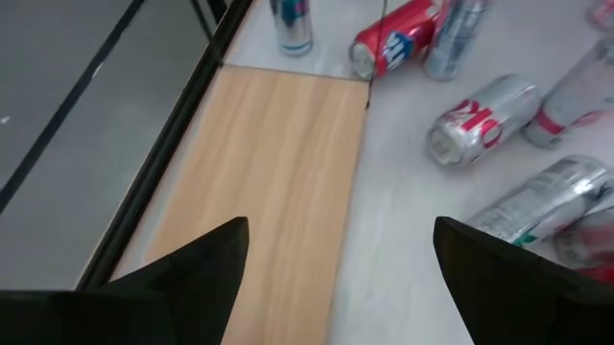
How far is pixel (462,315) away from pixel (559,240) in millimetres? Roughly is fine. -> Roughly 329 mm.
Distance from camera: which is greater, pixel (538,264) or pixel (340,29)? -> Pixel (340,29).
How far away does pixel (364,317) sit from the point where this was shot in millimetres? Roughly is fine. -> Roughly 323 mm.
